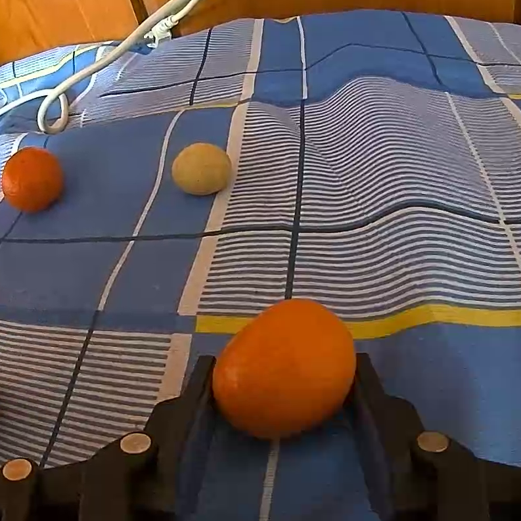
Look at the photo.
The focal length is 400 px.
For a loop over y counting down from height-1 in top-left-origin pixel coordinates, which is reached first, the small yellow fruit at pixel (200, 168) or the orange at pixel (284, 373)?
The orange.
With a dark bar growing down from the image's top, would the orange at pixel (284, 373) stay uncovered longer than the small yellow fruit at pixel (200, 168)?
Yes.
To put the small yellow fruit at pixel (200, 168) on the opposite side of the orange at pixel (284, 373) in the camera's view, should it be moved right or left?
Right.
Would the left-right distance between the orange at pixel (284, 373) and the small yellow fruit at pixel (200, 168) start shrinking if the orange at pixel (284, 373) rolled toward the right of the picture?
No.
